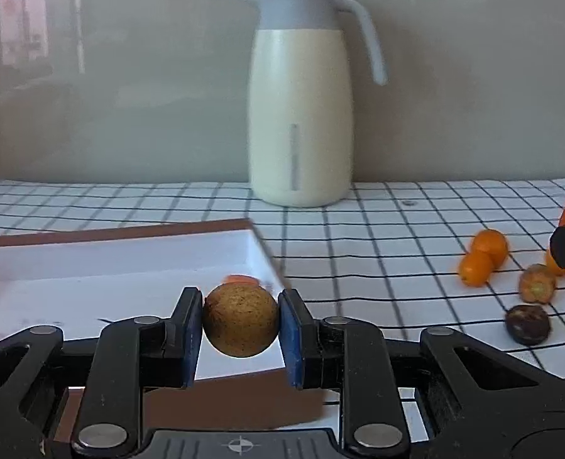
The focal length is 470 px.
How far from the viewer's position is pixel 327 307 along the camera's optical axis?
0.385 m

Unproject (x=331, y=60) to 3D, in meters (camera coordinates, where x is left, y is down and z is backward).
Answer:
(-0.061, -0.200, -0.535)

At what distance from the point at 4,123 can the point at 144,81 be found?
0.264 metres

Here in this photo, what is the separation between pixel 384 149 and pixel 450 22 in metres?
0.215

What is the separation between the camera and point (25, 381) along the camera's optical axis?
72 millimetres

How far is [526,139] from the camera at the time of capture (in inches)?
26.25

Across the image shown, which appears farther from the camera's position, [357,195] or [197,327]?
[357,195]

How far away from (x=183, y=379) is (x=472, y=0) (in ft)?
2.238

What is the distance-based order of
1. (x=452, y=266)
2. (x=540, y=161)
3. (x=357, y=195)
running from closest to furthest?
(x=452, y=266) → (x=357, y=195) → (x=540, y=161)

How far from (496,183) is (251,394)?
1.855 ft

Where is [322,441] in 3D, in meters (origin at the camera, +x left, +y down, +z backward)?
(-0.006, 0.031, -0.064)

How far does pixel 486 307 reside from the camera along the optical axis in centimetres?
37.3

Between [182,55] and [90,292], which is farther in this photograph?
[182,55]

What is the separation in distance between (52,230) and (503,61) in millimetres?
670

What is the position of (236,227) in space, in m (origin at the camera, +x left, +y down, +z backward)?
(0.042, -0.002, -0.432)

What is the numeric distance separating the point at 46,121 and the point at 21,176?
0.373 ft

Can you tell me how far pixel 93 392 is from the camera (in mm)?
72

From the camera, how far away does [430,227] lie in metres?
0.531

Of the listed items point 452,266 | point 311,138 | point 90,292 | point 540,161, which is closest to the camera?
point 90,292

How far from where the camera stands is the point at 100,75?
64.5 cm

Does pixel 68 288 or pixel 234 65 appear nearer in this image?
pixel 68 288

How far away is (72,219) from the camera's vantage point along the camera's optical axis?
1.800ft

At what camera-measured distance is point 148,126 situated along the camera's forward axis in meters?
0.673
